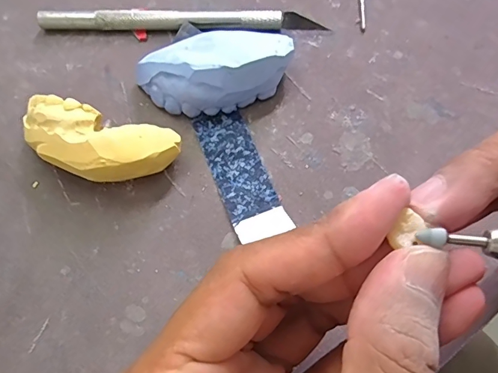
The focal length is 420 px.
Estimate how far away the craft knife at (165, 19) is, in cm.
20.0
